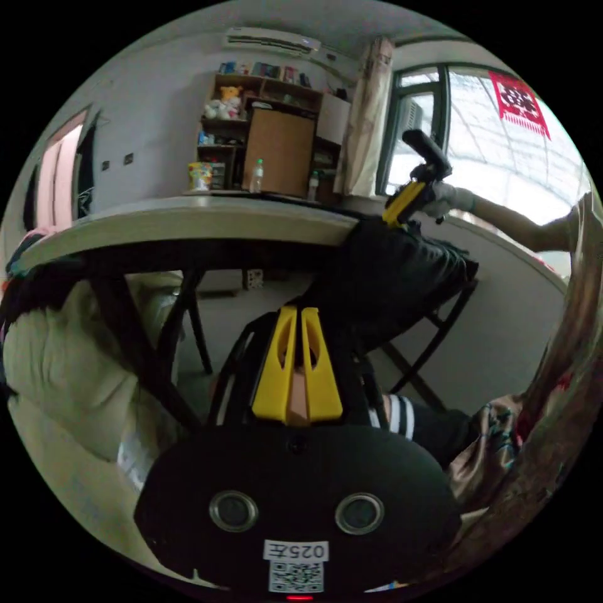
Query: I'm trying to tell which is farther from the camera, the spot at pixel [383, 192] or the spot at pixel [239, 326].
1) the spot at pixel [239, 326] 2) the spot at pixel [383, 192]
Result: 2
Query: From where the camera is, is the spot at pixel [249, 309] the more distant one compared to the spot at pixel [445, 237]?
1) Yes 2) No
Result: 1
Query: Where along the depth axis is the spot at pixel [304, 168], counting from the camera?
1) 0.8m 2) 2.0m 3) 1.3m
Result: 3
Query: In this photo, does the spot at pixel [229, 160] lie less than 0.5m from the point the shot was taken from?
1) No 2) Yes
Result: 1
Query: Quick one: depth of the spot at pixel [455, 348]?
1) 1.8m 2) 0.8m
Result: 2
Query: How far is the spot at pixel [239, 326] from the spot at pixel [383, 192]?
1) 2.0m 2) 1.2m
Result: 1
